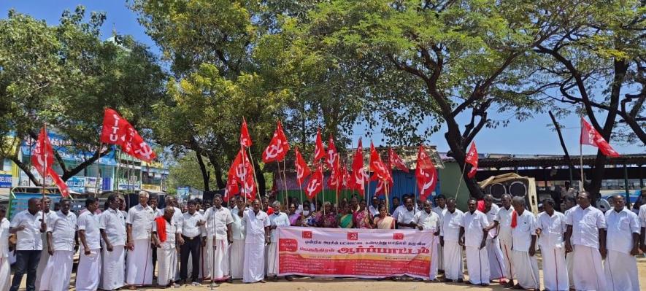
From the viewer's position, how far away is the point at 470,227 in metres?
8.81

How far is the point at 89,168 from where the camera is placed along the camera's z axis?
45938 millimetres

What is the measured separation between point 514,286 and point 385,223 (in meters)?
2.44

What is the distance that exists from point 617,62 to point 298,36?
354 inches

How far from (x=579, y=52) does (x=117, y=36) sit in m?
15.3

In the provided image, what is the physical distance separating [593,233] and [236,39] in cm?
1231

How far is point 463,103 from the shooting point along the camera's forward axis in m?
14.4

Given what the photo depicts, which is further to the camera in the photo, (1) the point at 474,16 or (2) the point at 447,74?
(2) the point at 447,74

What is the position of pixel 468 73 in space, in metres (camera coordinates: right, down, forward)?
(4.16, -2.07, 14.66)

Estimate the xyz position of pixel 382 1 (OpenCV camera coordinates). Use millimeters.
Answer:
(1495, -3609, 12789)

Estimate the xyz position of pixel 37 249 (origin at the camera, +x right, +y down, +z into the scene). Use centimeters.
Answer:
(-439, 159, 788)

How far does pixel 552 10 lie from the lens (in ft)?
41.3

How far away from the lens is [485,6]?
12750 mm

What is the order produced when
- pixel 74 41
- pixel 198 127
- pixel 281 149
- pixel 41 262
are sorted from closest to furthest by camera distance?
pixel 41 262 < pixel 281 149 < pixel 198 127 < pixel 74 41

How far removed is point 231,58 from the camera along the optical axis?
16938 mm

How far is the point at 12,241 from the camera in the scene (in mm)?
7832

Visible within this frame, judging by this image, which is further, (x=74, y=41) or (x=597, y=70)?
(x=74, y=41)

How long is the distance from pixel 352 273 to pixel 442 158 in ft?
45.4

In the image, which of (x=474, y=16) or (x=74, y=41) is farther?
(x=74, y=41)

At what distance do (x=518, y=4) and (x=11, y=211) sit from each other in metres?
13.1

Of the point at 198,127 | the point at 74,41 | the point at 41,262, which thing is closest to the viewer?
the point at 41,262

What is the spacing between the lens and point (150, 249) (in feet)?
29.6

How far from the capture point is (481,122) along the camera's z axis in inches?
619
